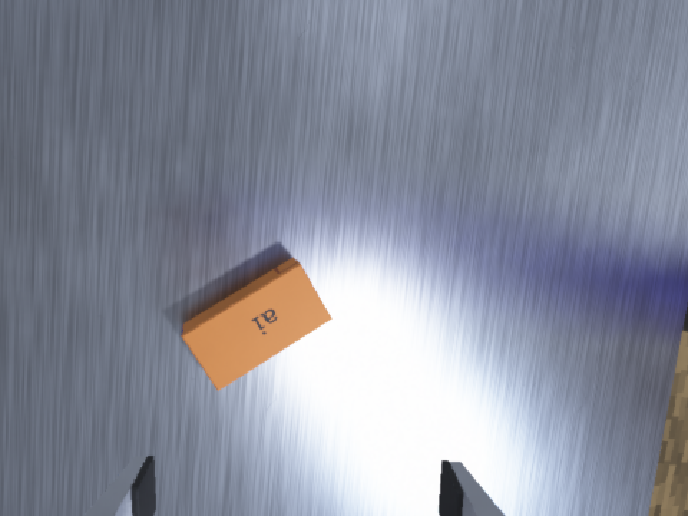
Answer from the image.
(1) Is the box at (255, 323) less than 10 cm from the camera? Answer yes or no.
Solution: No
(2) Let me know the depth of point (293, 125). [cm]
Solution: Roughly 29.7 cm
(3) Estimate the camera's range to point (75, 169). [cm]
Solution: Roughly 27.0 cm
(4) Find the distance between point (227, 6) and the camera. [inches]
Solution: Roughly 11.0 in
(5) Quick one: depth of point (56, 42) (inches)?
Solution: Roughly 10.2 in
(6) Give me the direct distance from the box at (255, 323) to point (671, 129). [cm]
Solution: Roughly 29.6 cm
